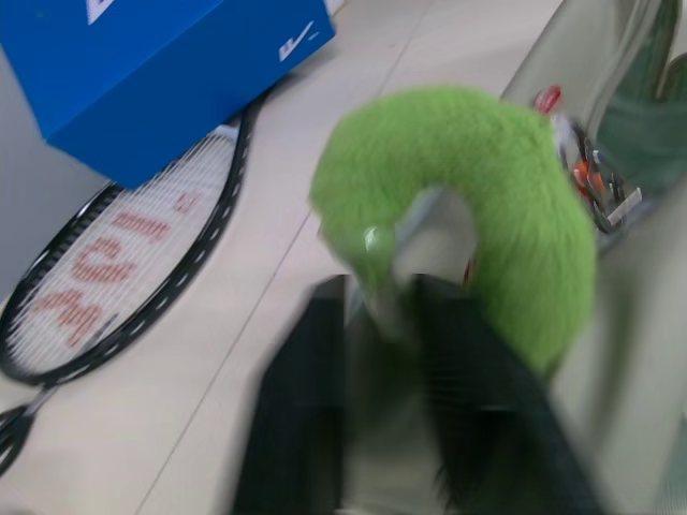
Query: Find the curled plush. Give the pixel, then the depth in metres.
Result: x=505, y=215, 0.076 m
